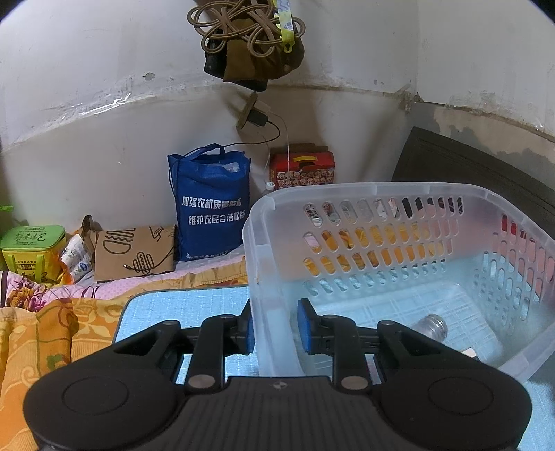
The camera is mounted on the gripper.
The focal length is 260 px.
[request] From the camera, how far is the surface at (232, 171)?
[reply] 76.8 centimetres
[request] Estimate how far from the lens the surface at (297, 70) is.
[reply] 78.2 centimetres
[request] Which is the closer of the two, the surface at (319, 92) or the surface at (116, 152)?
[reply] The surface at (116, 152)
